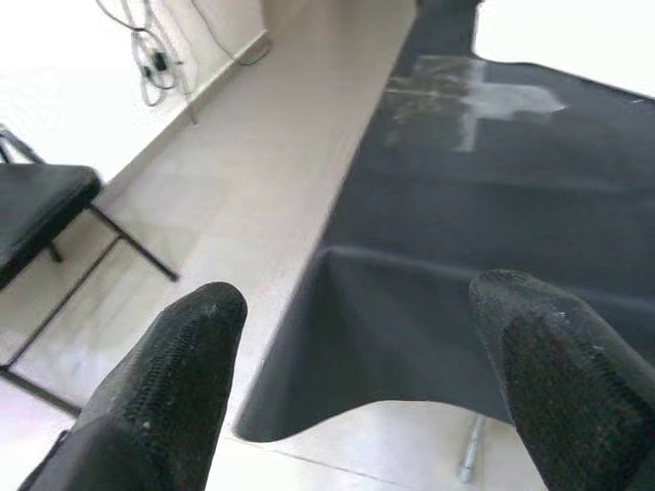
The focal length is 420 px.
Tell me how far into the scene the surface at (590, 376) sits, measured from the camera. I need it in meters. 0.062 m
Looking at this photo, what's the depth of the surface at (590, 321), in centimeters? 6.8 cm
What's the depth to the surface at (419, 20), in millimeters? 406 mm
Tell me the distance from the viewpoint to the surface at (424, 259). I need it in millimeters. 194 mm
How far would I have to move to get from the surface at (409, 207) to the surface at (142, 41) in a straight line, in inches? 61.5 in
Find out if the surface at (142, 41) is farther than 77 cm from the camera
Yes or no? yes
